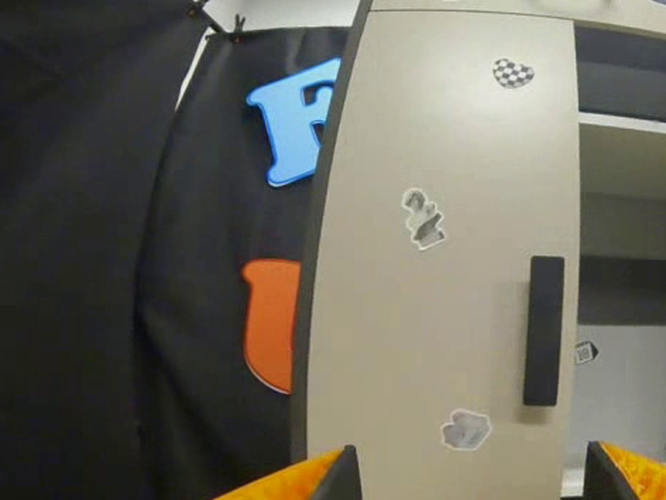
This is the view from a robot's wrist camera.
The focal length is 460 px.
Along the camera's viewing axis, the shelves seen at [659, 143] is 396 millimetres out.
Weighing the spot at [227, 9] against the spot at [302, 105] for camera distance, the nearer is the spot at [302, 105].
Given the spot at [473, 284] and the spot at [153, 100], the farther one from the lens is the spot at [153, 100].
